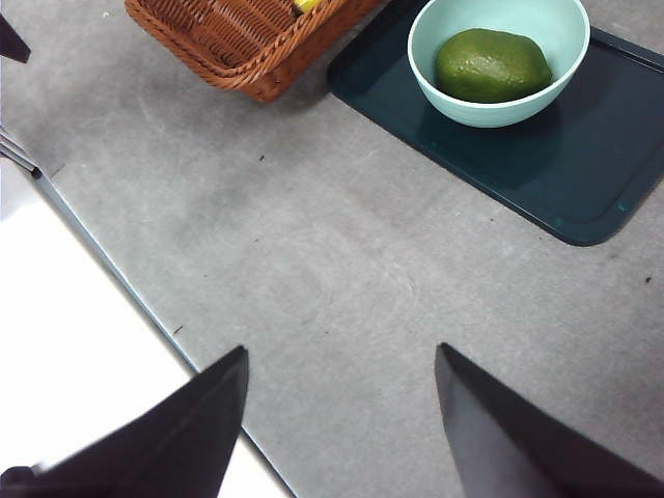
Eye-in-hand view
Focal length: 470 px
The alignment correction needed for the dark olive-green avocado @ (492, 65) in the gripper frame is 104 millimetres right and 72 millimetres up.
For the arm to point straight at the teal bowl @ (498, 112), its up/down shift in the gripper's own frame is 43 millimetres up.
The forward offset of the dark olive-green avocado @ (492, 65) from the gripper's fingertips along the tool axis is 244 millimetres.
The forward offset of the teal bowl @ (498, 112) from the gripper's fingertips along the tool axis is 216 millimetres.
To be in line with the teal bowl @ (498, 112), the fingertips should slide 104 millimetres right.
